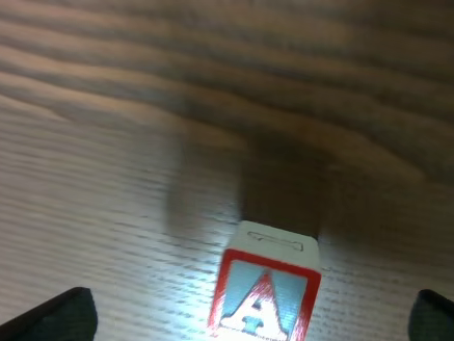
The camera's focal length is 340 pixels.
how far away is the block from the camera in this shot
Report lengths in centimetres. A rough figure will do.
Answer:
10 centimetres
